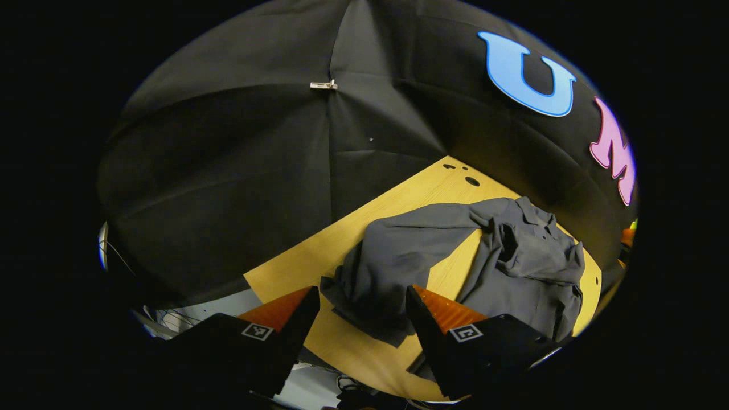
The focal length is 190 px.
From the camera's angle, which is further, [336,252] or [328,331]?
[336,252]

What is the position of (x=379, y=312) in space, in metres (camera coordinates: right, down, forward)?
(0.017, 0.130, 0.173)

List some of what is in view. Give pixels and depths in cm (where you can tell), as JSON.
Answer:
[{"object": "wooden table", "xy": [353, 233], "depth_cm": 27.3}, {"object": "dark grey collared shirt", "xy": [535, 268]}]

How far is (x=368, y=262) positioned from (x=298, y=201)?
499 millimetres

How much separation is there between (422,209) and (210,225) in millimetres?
635

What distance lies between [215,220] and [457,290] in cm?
67.3

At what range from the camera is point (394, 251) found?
0.248m

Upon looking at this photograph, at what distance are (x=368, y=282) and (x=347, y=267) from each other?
35mm

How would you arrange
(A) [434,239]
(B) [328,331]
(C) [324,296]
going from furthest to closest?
(A) [434,239], (C) [324,296], (B) [328,331]

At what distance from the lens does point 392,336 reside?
0.149 meters

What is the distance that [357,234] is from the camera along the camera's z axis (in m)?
0.273

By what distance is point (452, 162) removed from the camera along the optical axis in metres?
0.596

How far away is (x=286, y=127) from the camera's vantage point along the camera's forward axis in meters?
0.466

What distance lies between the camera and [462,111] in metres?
0.444

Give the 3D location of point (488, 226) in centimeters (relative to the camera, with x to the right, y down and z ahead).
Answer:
(25.3, 4.0, 30.6)

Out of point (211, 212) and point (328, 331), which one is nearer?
point (328, 331)

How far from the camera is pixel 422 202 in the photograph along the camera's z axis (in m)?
0.364

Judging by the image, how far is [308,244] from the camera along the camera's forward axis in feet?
0.797
